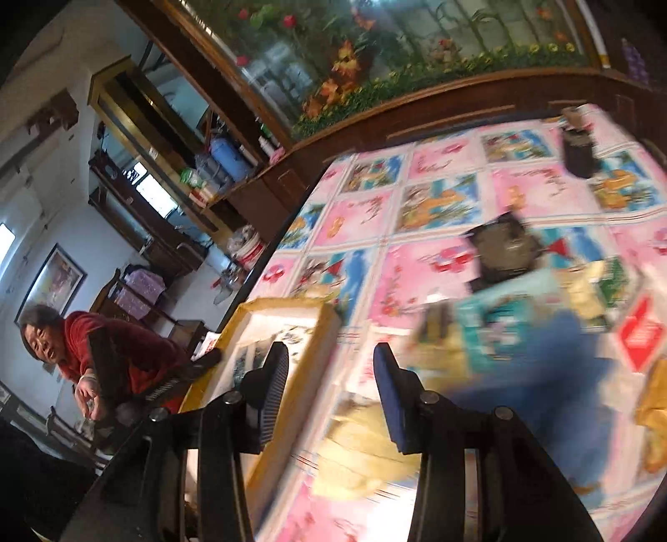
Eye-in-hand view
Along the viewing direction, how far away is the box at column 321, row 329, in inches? Looks like 10.3 in.
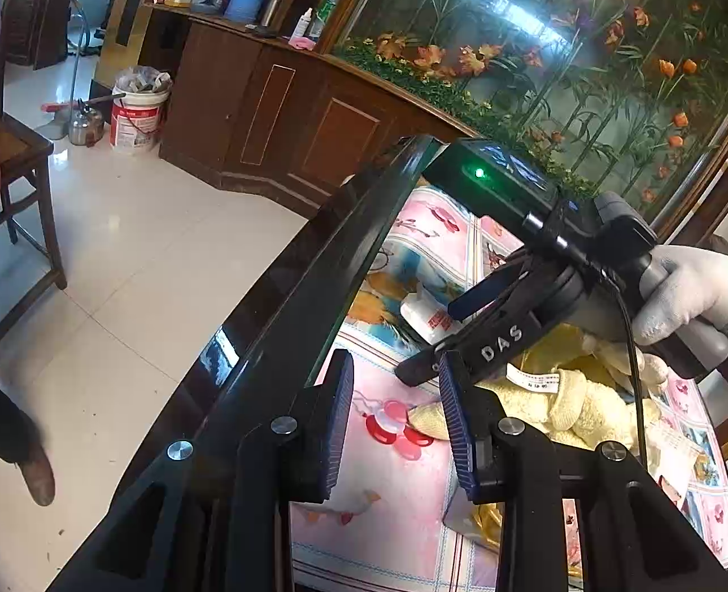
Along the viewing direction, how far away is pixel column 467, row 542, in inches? Looks like 5.9 in.
